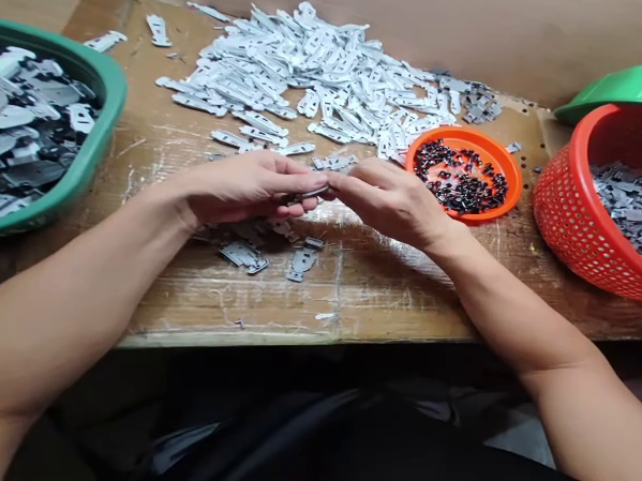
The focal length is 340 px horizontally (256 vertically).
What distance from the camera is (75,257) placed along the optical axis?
297 mm

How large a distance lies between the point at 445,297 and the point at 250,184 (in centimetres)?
28.3

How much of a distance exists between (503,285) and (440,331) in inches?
4.37

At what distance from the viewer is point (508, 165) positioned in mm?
494

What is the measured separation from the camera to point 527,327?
318 mm

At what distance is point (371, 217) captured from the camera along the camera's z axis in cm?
33.0

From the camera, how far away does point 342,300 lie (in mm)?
390

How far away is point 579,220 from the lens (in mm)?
375

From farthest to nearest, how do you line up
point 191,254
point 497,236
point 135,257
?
point 497,236
point 191,254
point 135,257

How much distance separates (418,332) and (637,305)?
0.412m

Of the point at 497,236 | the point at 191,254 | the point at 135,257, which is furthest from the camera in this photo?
the point at 497,236

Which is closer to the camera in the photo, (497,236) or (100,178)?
(100,178)

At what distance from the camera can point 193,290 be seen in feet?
1.220

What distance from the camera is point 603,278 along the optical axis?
398mm

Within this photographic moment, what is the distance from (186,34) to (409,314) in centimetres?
54.7

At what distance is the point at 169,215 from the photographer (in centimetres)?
30.8

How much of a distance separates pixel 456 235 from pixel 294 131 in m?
0.278

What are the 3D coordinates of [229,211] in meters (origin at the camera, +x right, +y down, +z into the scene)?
(-0.078, -0.035, 0.327)

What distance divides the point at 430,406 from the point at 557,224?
40.9cm

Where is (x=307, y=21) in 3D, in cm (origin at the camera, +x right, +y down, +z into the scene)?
(-1.3, -38.4, 47.1)

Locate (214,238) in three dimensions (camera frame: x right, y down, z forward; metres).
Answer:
(-0.108, -0.003, 0.390)

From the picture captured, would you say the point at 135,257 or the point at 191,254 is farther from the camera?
the point at 191,254
